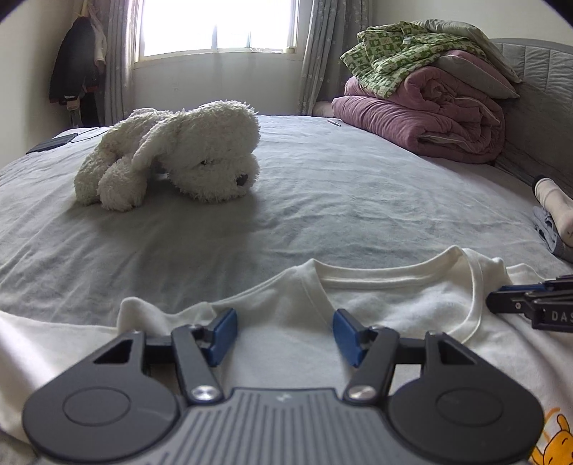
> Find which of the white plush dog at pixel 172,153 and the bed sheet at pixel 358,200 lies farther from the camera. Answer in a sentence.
Measured from the camera, the farther of the white plush dog at pixel 172,153 and the bed sheet at pixel 358,200 is the bed sheet.
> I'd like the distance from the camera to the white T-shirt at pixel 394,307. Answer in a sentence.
Along the camera's viewing axis, the white T-shirt at pixel 394,307 is 17.0 centimeters out.
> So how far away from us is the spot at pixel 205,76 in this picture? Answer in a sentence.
In this image, the depth of the spot at pixel 205,76 is roughly 180.8 centimeters.
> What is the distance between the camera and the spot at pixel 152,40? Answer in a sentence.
Seen from the camera, the spot at pixel 152,40 lies at a depth of 159.6 centimeters.
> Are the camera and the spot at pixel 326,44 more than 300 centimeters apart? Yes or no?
No
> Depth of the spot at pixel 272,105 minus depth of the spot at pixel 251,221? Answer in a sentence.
From the viewpoint, the spot at pixel 272,105 is farther than the spot at pixel 251,221 by approximately 175.4 centimeters.
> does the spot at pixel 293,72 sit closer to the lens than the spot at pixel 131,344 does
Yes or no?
No
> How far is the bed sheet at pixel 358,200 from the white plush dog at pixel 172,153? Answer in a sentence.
A string stretched from the bed sheet at pixel 358,200 to the white plush dog at pixel 172,153 would measure 23.3 centimeters.
